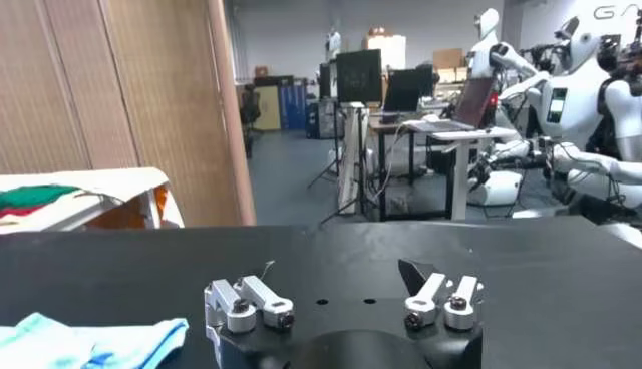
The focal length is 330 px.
(1) Estimate how far from the lens the T-shirt near (91,341) is. (Unit: mm) Roughly is fine.
Solution: About 368 millimetres
(2) How far are the spot at (480,48) and the T-shirt near (91,341) from each other? (Unit: mm) Roughly is fine.
Solution: About 2867 millimetres
(3) Measure the spot at (70,236) to the spot at (576,93), straight line. (Unit: mm) Roughly is fine.
Solution: About 1895 millimetres
(4) Which is farther away in this picture, the spot at (448,265) or the spot at (480,48)?
Solution: The spot at (480,48)
(5) Which one is more in the foreground, the spot at (503,30) or the spot at (70,236)?
Solution: The spot at (70,236)
(6) How much farther off is the spot at (81,80) than the spot at (576,93)? (Unit: mm) Roughly is fine.
Solution: About 359 millimetres
(7) what's the real distance the spot at (448,265) to the spot at (503,30)
(Unit: mm) Roughly is fine.
Solution: About 7727 millimetres
(8) In this image, is the spot at (489,318) over 200 millimetres away from the camera? Write 1 for yes and 0 for no.
Solution: 1
